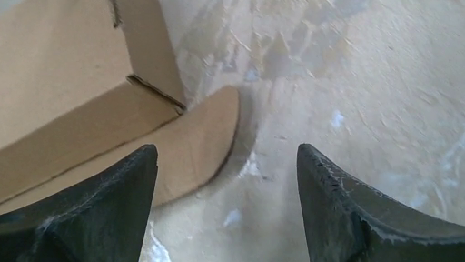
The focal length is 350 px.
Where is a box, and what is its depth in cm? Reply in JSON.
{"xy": [69, 77], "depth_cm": 17.4}
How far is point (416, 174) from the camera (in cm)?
15.4
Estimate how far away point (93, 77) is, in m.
0.169
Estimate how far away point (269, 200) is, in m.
0.172
